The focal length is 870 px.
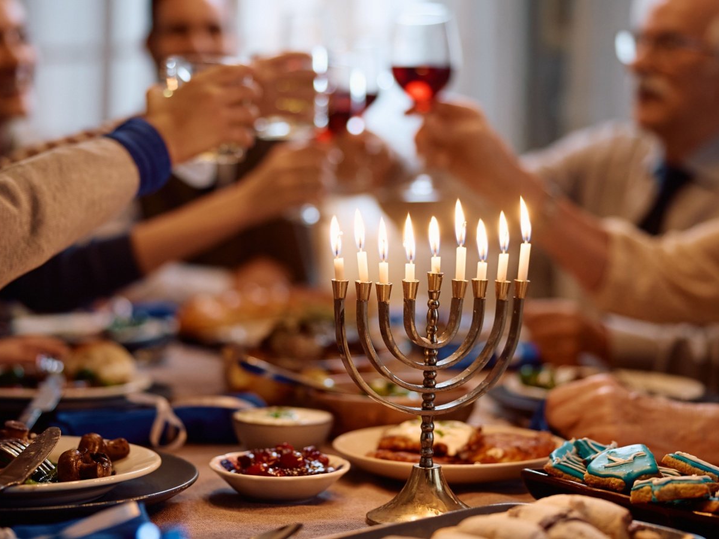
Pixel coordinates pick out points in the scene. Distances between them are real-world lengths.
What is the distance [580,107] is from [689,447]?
352 cm

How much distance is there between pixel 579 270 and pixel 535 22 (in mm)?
2685

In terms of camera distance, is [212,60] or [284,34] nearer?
[212,60]

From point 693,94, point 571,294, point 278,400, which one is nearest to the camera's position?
point 278,400

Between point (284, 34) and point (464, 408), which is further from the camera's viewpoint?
point (284, 34)

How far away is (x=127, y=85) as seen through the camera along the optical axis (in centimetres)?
594

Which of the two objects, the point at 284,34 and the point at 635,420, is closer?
the point at 635,420

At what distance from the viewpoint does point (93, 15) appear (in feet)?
19.6

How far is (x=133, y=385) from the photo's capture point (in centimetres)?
156

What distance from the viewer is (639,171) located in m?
3.33

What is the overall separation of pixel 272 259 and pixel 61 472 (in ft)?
10.5

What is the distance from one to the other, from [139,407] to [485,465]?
592 millimetres

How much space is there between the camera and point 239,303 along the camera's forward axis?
2.58 meters

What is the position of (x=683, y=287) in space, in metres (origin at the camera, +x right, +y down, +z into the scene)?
(0.79, 0.04, 2.13)

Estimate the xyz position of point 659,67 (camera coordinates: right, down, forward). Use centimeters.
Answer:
(106, -71, 307)

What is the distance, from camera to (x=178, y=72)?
1.41 metres

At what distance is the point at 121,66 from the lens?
19.4 feet

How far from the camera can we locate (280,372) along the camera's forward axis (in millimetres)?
1490

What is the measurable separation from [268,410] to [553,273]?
10.1 ft

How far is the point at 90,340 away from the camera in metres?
2.11

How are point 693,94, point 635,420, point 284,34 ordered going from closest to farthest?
1. point 635,420
2. point 284,34
3. point 693,94

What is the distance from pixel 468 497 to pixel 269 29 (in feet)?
14.7

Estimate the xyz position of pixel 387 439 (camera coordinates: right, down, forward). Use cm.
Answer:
(4, 23, 117)
